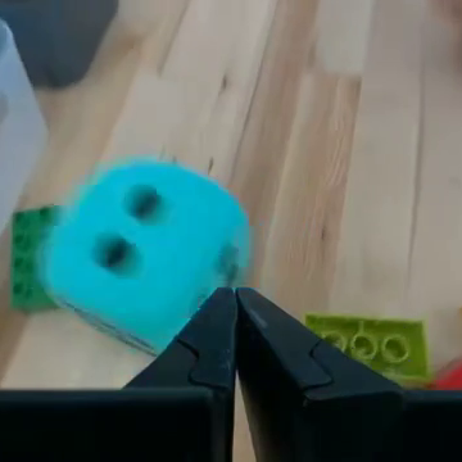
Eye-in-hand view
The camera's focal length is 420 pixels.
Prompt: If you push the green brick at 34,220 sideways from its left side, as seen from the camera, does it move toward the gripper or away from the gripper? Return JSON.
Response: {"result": "toward the gripper"}

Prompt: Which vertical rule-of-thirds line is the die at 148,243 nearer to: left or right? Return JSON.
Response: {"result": "left"}

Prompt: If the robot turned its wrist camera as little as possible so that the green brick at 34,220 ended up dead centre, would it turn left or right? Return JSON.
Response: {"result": "left"}

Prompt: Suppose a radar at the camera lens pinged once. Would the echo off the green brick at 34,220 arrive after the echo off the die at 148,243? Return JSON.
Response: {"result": "yes"}

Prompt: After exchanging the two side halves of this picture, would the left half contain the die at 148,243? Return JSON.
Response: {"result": "no"}

